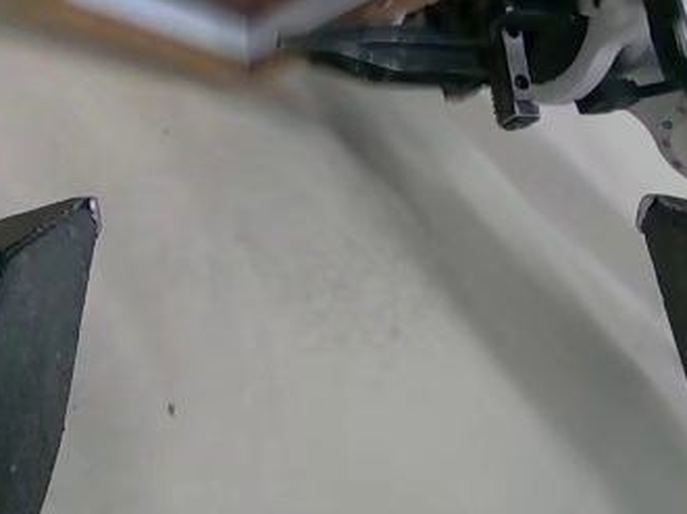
how far apart the point at (284, 71) and the point at (163, 327)
Options: 5.9 inches | 4.1 inches
5.9 inches
how far apart the point at (569, 392) and the point at (194, 71)
Options: 4.4 inches | 7.6 inches | 22.8 inches | 13.1 inches
7.6 inches
how far apart the point at (496, 394) and the point at (554, 3)
Options: 2.6 inches | 1.2 inches | 5.6 inches | 0.6 inches
5.6 inches
Answer this for the image: the point at (163, 327) closer to the camera than the point at (284, 71)?
Options: No | Yes
Yes
